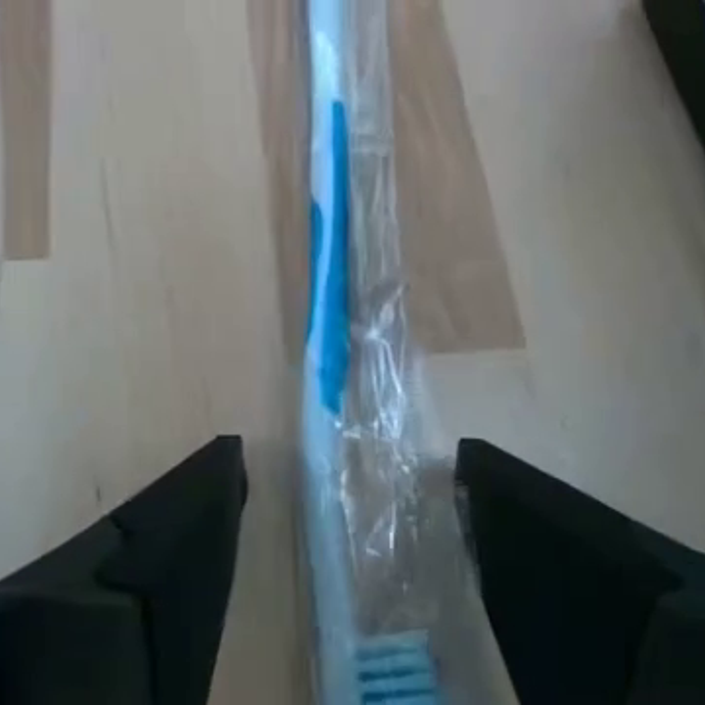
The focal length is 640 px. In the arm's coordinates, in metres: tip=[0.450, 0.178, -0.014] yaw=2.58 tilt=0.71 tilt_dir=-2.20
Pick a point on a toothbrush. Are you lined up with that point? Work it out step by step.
Toothbrush: pixel (376, 668)
Where the gripper would land if lowered straight down: (349, 462)
Gap right in the picture: about 0.002 m
Gap up in the picture: about -0.032 m
Picture right, in the arm's axes = (cos(yaw), sin(yaw)) = (cos(2.58), sin(2.58)) = (-0.846, 0.533)
Picture up, in the arm's axes = (-sin(yaw), cos(yaw)) = (-0.533, -0.846)
Move = gap right * picture right + gap up * picture up = 0.002 * (-0.846, 0.533) + (-0.032) * (-0.533, -0.846) = (0.015, 0.028) m
Target = tip + move = (0.450, 0.178) + (0.015, 0.028) = (0.465, 0.206) m
Distance to move = sqrt(0.015^2 + 0.028^2) = 0.032 m
Lined up (within 0.02 m)? 0.032 >= 0.02, so no
